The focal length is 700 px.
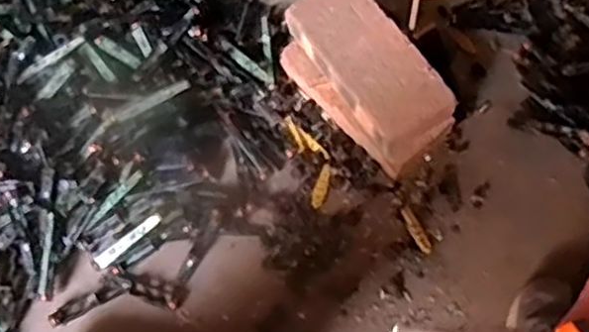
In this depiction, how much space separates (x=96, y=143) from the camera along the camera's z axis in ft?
2.792

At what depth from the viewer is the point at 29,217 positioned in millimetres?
829

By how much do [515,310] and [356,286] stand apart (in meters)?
0.181

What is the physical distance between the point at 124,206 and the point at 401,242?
0.339m

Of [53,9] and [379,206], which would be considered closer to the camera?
[379,206]

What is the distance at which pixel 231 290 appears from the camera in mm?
835

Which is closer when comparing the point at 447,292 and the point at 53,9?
the point at 447,292

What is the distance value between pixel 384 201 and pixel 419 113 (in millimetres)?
125

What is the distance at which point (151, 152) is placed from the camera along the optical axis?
0.853 meters

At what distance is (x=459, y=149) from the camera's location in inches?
34.45

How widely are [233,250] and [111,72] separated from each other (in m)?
0.268

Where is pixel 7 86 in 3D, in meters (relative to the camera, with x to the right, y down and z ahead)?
(-0.351, -0.097, 0.870)

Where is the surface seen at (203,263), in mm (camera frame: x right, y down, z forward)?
(-109, 116, 845)

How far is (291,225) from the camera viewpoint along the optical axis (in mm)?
849

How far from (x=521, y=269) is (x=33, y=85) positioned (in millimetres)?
631

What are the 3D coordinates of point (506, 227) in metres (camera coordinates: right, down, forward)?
(0.256, 0.074, 0.846)

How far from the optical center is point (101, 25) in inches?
35.47

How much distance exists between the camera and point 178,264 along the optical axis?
0.847 metres

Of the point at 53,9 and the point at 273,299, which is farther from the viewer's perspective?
the point at 53,9

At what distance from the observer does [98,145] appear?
85.0cm

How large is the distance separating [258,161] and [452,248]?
259 mm
